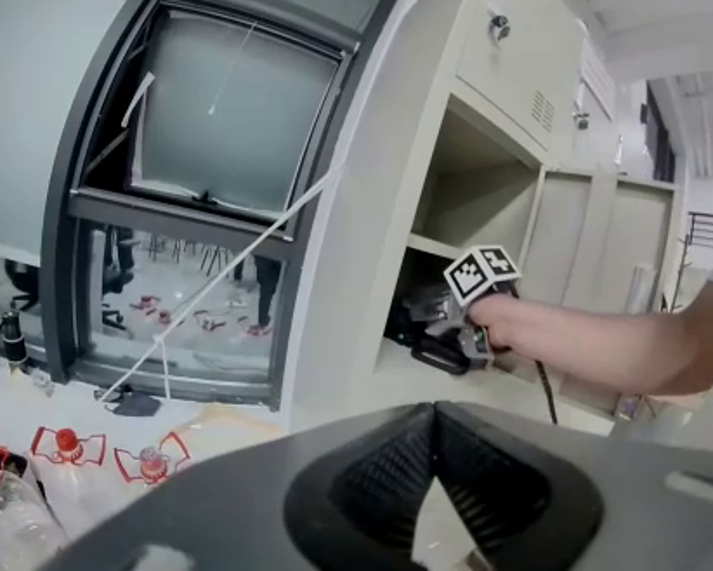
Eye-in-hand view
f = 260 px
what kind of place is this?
It looks like an indoor office or lab space with metal lockers.
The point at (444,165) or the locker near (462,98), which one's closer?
the locker near (462,98)
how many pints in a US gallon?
8 pints
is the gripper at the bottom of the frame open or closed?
Can't tell for sure
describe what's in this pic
A person's arm reaches toward an open light-coloured locker with a device carrying black-and-white markers, next to a dark-framed window and some clear bottles with red caps and handles.
